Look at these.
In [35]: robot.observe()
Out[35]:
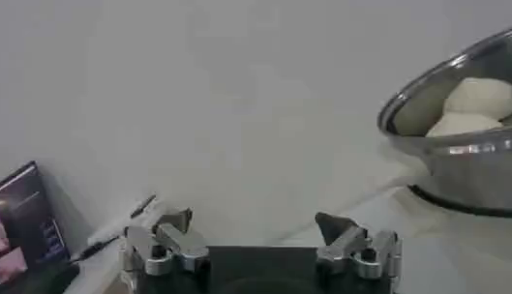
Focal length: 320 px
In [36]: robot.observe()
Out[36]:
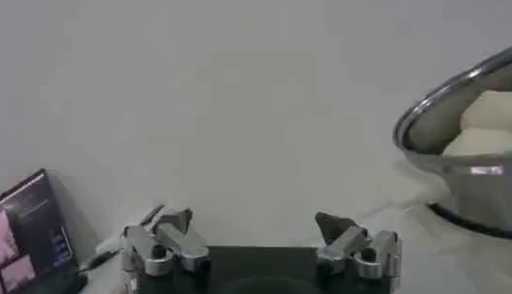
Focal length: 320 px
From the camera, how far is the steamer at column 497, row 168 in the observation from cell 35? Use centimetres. 23.3 cm
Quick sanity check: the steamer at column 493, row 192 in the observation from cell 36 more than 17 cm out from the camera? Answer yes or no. Yes
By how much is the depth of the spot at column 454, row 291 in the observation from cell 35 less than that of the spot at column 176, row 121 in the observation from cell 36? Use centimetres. 29.2 cm
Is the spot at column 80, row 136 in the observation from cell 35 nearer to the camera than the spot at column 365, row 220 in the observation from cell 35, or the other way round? The spot at column 365, row 220 in the observation from cell 35
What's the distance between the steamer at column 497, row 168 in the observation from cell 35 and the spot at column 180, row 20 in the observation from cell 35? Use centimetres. 59.0 cm
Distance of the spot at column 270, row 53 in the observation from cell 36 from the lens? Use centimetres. 63.4 cm
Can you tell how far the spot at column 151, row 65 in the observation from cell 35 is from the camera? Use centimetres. 66.9 cm
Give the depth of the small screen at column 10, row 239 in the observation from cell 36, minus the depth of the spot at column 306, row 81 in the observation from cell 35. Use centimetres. 10.7 cm
